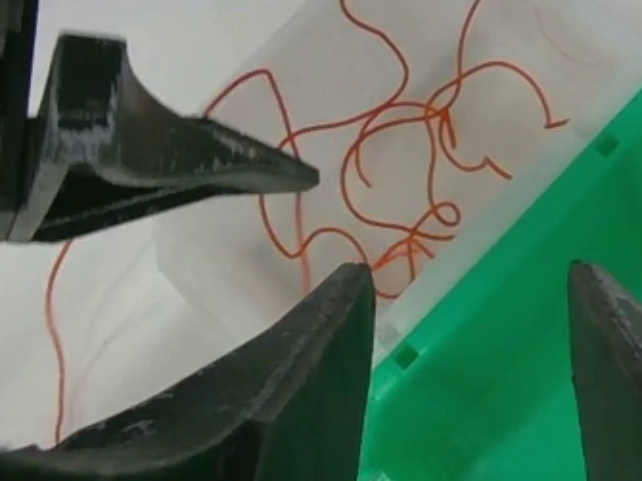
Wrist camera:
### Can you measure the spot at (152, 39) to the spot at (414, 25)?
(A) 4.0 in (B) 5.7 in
B

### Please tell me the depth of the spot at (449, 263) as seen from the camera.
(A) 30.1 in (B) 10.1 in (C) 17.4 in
B

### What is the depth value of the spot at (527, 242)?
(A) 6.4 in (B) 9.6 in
B

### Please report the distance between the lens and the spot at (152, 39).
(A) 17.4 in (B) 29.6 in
A

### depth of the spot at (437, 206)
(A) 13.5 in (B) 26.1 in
A

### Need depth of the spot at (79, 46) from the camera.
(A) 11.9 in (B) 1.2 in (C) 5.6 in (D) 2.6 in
C

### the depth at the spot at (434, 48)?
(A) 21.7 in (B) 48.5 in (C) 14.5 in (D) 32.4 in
C

